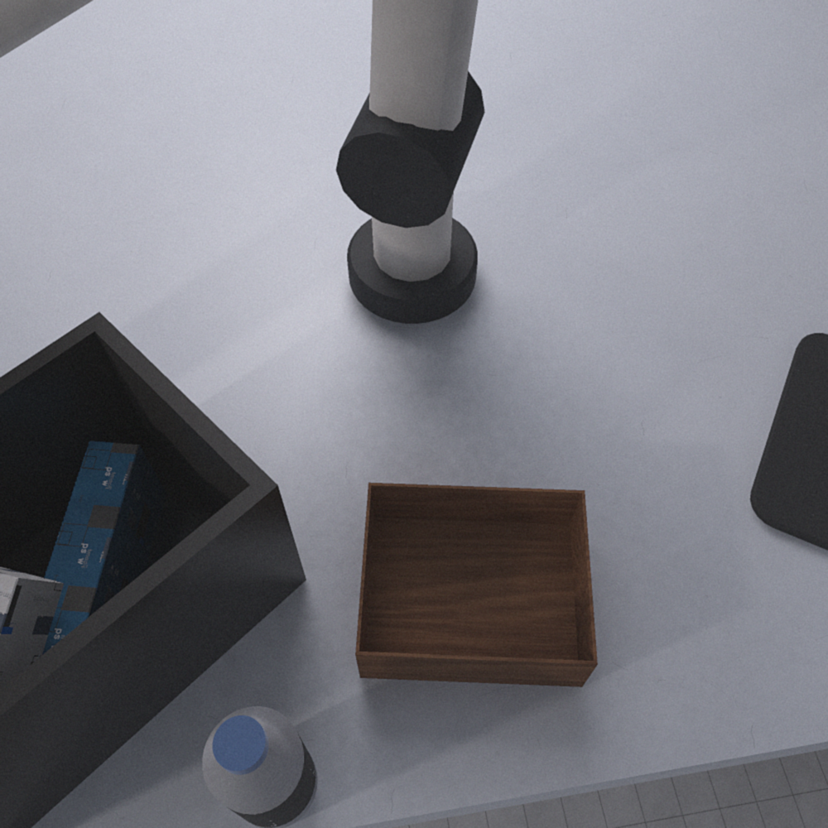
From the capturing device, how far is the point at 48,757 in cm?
54.2

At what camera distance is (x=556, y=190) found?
92.0 centimetres

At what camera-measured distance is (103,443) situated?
65.1 centimetres

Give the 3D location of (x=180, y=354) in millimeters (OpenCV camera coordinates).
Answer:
(-221, -56, 804)

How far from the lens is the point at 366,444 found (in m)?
0.753

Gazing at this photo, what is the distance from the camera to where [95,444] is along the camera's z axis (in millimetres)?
651

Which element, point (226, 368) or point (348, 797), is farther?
point (226, 368)

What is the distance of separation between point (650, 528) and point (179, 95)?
28.81 inches

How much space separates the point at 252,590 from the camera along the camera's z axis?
24.35 inches

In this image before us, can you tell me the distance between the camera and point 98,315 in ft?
2.011

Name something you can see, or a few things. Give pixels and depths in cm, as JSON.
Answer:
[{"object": "bin", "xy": [476, 585], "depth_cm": 68.1}]

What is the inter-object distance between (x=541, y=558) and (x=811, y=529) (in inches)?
8.85

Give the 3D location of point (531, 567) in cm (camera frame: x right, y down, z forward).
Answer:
(9.5, 12.5, 68.9)

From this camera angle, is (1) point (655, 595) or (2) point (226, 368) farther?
(2) point (226, 368)

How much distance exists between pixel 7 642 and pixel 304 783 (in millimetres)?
207

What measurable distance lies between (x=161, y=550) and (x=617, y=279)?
507 mm

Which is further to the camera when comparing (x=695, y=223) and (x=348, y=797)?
(x=695, y=223)

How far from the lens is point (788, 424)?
75.2 centimetres
